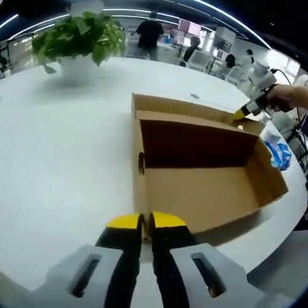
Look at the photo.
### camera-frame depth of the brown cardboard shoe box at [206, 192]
Around 215 millimeters.

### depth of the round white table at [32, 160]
Around 194 millimeters.

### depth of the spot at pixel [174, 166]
Around 236 millimeters.

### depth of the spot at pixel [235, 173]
Around 257 millimeters.

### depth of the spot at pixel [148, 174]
Around 217 millimeters.

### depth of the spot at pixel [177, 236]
Around 73 millimeters.

